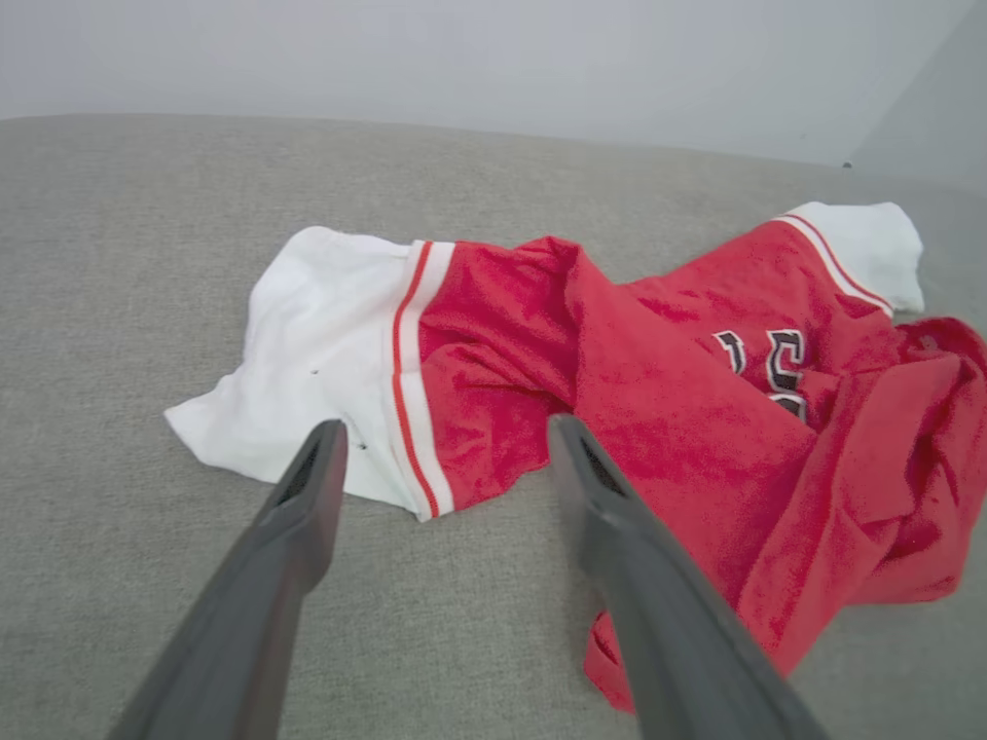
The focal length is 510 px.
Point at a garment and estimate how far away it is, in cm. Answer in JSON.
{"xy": [670, 410], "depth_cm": 21.3}
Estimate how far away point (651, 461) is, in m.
0.213
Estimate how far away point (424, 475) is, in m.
0.206
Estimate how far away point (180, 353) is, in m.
0.240
